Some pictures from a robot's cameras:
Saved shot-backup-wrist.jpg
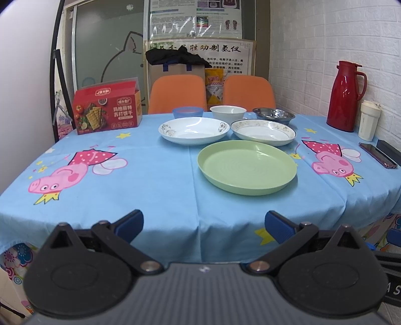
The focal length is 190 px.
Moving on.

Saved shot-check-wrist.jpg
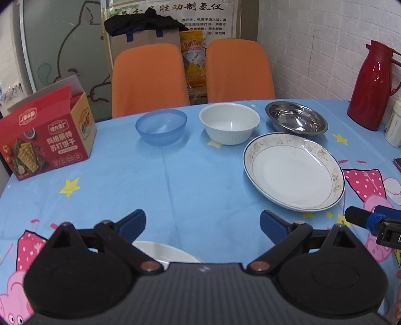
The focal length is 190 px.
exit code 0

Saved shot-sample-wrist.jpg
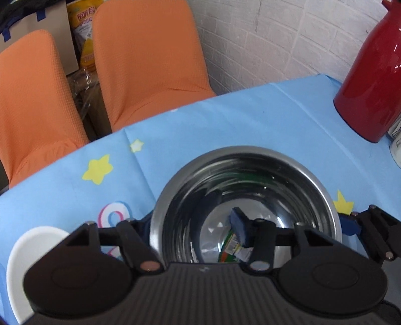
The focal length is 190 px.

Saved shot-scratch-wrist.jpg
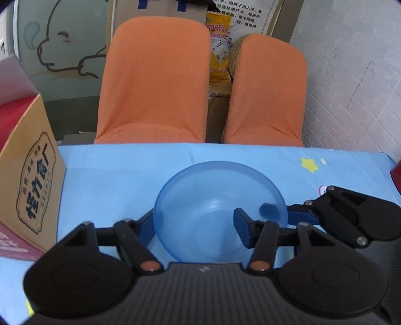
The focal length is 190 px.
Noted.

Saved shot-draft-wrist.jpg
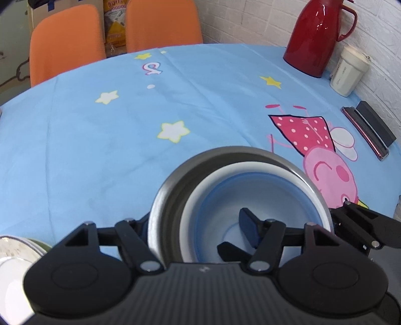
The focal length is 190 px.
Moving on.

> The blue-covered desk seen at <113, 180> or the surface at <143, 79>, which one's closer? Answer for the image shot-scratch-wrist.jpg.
The blue-covered desk seen at <113, 180>, it seems.
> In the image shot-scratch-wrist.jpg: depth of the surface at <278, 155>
The depth is 28.5 cm.
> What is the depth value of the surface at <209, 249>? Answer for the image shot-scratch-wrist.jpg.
Looks like 15.3 cm.
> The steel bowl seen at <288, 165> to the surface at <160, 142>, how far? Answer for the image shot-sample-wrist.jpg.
roughly 13.5 cm
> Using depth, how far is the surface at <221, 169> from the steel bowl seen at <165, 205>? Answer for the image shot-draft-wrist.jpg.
Looks like 4.6 cm.
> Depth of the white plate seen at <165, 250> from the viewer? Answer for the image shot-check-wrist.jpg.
About 17.1 cm from the camera.
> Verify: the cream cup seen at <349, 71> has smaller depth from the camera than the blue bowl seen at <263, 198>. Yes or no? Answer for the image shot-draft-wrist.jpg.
No
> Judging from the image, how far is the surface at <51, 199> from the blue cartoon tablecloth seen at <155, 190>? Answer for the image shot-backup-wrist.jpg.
Best guess: 19.7 cm.
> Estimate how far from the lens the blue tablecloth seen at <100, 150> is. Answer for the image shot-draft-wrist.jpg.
Roughly 18.9 cm.
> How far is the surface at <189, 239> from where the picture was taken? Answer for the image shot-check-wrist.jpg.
21.3 cm or so.
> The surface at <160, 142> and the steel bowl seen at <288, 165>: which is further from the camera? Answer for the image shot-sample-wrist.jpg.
The surface at <160, 142>, I'd say.
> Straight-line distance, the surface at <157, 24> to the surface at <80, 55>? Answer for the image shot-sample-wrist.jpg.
Approximately 43.0 cm.
